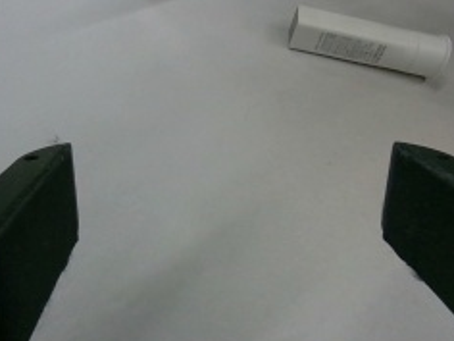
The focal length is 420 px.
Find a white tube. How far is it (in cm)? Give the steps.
Pixel: (368, 41)
Edge pixels: (290, 26), (448, 60)
Span in pixels = √((448 − 290)² + (60 − 26)²) = 162 px
True span ≈ 9.2 cm
Distance = focal length × true span / span in pixels = 420 × 9.2 / 162 = 23.9 cm
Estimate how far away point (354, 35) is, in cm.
23.6
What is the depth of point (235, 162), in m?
0.19
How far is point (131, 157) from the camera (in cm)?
18.0
